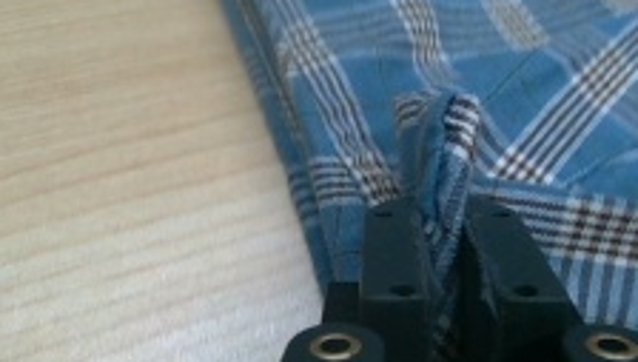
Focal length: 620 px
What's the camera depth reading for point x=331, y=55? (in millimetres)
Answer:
148
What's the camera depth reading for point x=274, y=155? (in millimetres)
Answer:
157
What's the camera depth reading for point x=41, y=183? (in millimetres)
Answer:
154
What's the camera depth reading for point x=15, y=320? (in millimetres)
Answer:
132
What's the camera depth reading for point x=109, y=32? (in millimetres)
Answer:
187
